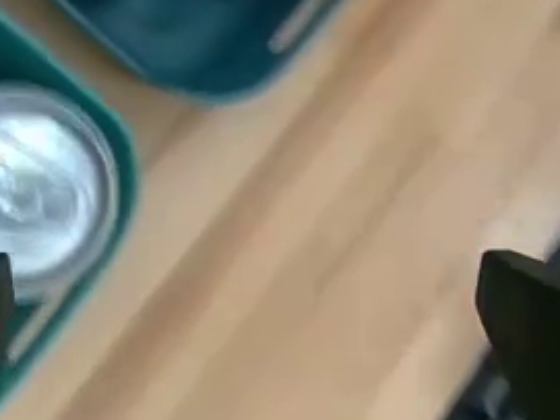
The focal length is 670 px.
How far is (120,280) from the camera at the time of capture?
1.054ft

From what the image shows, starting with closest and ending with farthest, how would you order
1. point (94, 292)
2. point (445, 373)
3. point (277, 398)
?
point (94, 292) < point (277, 398) < point (445, 373)

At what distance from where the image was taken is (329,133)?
36.8cm

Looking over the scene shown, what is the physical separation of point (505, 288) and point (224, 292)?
25.2cm

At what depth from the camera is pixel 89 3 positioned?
0.304 meters

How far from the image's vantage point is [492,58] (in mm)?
414

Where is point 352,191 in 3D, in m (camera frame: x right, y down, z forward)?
(0.038, -0.011, 0.376)

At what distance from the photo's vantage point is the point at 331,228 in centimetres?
37.2

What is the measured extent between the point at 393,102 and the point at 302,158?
0.214ft

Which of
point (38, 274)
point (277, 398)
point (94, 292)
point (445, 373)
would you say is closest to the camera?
point (38, 274)

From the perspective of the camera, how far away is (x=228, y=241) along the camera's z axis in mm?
345

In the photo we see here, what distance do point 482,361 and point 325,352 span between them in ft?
0.353

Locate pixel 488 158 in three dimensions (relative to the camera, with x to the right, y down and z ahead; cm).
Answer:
(12.1, -3.2, 41.7)

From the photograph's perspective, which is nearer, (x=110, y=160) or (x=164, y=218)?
(x=110, y=160)

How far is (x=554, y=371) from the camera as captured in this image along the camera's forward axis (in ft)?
0.306

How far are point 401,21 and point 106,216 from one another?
0.812ft

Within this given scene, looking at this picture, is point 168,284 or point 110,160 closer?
point 110,160

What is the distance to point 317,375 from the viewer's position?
1.225ft

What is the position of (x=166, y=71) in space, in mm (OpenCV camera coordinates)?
(-56, -68, 322)

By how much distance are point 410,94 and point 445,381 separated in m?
0.168

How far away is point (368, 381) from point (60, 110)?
10.27 inches

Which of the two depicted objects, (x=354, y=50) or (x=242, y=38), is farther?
(x=354, y=50)

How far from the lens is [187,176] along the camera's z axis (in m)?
0.333
